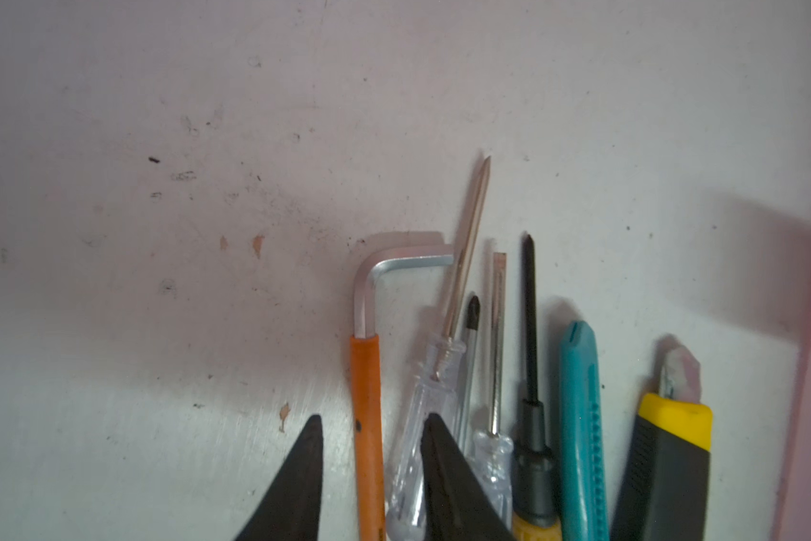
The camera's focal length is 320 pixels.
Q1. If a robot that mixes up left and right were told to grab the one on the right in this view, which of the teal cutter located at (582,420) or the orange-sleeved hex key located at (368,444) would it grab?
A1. the orange-sleeved hex key

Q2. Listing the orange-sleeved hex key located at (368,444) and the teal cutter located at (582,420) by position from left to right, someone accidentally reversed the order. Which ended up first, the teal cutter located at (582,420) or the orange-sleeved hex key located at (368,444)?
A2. the teal cutter

